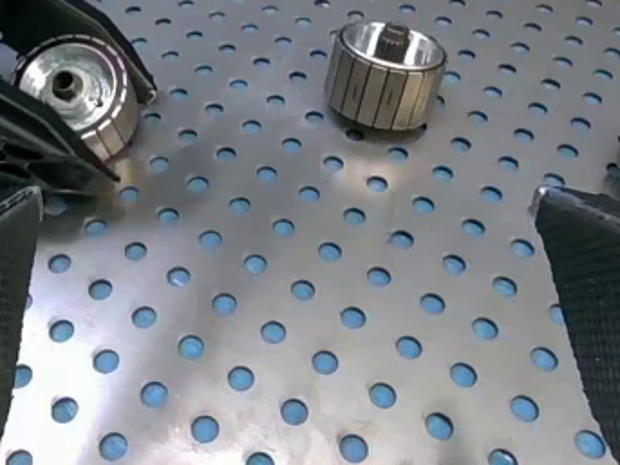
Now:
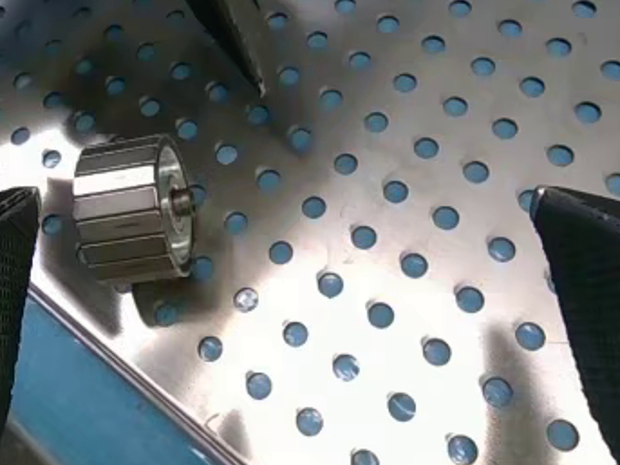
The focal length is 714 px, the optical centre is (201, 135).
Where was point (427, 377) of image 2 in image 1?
out of view
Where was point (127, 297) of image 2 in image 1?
out of view
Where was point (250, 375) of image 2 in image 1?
out of view
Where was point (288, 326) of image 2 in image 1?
out of view
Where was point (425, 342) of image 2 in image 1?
out of view
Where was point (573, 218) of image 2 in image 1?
on the gripper
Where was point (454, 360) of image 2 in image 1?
out of view
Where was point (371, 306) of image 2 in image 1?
out of view
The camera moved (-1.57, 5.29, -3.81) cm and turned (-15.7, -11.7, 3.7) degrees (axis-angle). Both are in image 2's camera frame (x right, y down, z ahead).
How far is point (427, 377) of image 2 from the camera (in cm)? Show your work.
Match in image 1: out of view, so can't triangulate
Depth by eye ≈ 15.4 cm
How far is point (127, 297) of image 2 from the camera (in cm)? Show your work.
Match in image 1: out of view, so can't triangulate
Depth by eye ≈ 17.8 cm
